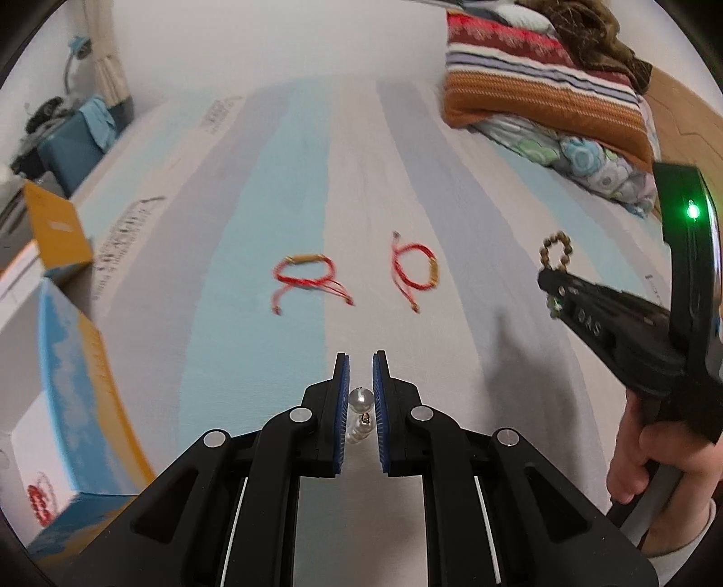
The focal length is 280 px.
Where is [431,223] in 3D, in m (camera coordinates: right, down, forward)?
(0.105, -0.107, 0.384)

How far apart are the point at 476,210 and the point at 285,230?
307 millimetres

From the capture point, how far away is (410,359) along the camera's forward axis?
258 millimetres

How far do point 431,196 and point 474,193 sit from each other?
96 millimetres

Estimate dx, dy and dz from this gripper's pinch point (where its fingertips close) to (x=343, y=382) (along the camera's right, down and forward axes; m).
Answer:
(-0.006, -0.004, -0.033)

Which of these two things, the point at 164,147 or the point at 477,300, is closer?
the point at 477,300

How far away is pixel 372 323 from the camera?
278 mm

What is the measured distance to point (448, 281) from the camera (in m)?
0.316

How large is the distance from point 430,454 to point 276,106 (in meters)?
0.922

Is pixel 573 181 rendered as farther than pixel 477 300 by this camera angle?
Yes

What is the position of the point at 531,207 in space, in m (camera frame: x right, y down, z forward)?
(0.338, -0.178, 0.451)

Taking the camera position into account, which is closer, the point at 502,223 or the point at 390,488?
the point at 390,488

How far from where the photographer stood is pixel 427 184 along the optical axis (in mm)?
455

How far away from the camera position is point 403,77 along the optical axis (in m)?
0.834

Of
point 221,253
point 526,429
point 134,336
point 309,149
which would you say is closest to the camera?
point 526,429

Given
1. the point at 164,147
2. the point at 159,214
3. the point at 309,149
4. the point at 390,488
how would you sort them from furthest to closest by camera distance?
the point at 164,147 → the point at 309,149 → the point at 159,214 → the point at 390,488

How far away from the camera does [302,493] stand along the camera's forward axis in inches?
7.25

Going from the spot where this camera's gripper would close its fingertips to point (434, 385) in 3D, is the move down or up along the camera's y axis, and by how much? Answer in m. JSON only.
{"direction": "down", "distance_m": 0.047}

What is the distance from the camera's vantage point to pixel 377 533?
166 millimetres

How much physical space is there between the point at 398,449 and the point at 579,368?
322 millimetres

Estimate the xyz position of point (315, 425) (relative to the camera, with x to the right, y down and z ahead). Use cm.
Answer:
(-1.3, 3.7, 7.3)

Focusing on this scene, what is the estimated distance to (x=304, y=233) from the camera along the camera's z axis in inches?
14.08

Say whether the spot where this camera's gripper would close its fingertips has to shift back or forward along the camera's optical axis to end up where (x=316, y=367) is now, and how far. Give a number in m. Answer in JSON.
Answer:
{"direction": "forward", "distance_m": 0.118}

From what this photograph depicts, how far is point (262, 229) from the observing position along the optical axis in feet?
1.187

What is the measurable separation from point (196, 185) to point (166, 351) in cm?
35.7

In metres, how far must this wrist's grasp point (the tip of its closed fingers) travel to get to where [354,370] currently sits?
0.122

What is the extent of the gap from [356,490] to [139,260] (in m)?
0.414
